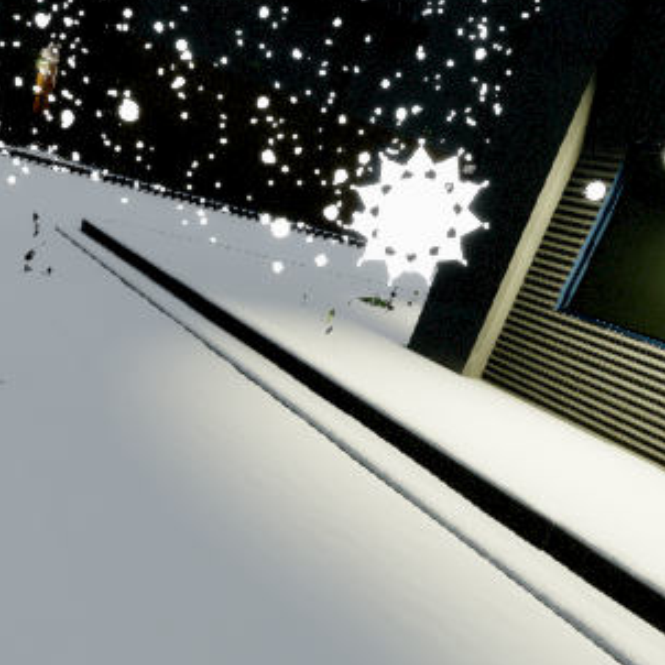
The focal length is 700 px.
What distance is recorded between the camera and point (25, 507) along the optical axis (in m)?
2.73

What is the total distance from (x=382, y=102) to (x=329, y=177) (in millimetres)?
4206

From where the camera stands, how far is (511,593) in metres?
3.58

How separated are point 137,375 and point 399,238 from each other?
430 centimetres

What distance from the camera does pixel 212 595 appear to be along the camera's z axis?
8.53ft

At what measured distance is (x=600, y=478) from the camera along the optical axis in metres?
5.38

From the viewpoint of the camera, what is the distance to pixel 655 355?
260 inches

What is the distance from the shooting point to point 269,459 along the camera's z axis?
4302 mm

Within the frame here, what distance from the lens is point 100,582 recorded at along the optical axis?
241 centimetres

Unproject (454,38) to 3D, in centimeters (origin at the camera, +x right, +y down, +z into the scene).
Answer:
(509, -1306, 3806)

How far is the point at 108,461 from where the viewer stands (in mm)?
3489

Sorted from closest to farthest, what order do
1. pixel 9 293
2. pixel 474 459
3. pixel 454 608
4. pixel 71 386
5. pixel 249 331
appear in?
pixel 454 608 → pixel 71 386 → pixel 474 459 → pixel 9 293 → pixel 249 331

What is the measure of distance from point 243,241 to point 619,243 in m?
13.6

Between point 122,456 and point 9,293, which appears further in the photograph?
point 9,293

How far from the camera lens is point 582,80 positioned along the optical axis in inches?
295

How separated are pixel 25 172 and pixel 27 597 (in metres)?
19.2

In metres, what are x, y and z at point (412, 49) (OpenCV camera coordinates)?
(3.14, -12.39, 36.93)

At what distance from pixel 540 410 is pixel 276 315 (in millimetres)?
2817

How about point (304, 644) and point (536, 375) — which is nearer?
point (304, 644)

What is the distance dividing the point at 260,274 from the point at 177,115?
22.2 m

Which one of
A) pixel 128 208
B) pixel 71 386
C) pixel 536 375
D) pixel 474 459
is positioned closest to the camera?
pixel 71 386

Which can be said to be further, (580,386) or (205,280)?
(205,280)

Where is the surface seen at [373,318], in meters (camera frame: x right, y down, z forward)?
(0.48, -0.12, 10.18)
